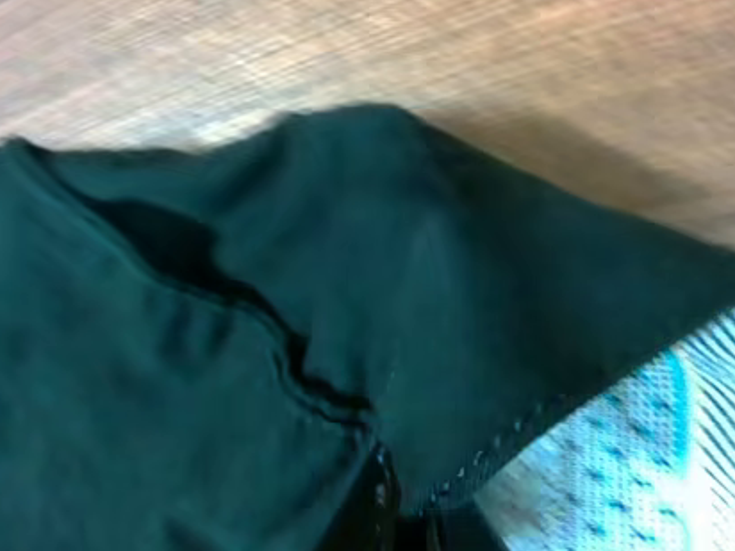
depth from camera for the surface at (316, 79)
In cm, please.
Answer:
Approximately 13.9 centimetres.
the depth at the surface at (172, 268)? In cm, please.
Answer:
I'd say 16.1 centimetres.
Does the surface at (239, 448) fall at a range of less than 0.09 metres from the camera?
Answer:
No
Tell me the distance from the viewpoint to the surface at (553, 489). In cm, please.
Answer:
Approximately 11.0 centimetres.
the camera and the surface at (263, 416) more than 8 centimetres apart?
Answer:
Yes
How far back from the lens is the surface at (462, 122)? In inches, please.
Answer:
The surface at (462, 122) sits about 4.7 inches away.
